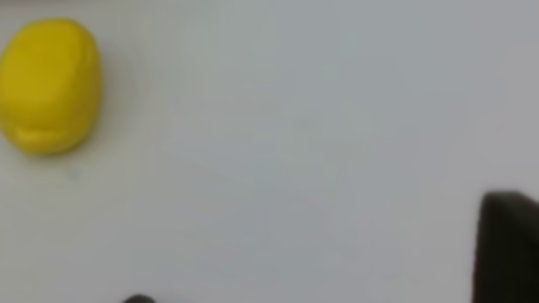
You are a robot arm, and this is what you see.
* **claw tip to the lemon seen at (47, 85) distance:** 30.8cm
